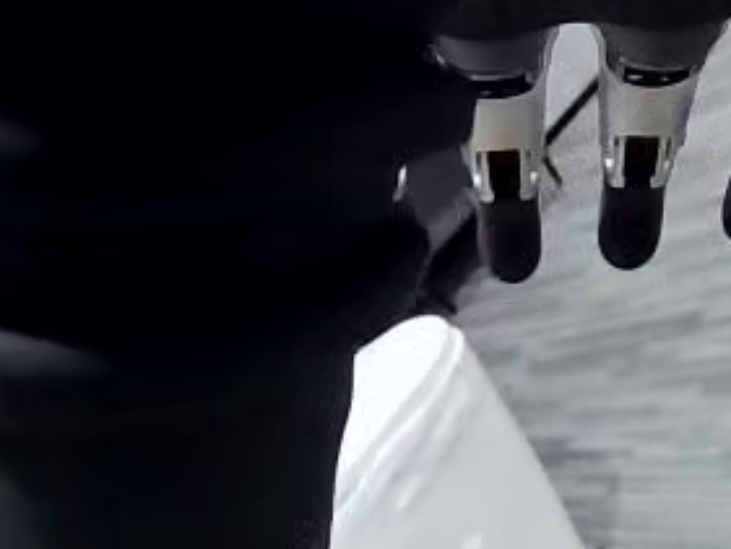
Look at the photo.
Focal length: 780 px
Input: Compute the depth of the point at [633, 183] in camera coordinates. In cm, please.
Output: 18 cm
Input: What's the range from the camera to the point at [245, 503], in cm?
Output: 7 cm
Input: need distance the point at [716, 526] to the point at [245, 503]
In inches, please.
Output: 34 in
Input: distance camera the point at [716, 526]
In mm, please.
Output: 781 mm
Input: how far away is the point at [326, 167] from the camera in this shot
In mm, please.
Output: 55 mm
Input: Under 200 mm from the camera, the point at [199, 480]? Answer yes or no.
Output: Yes
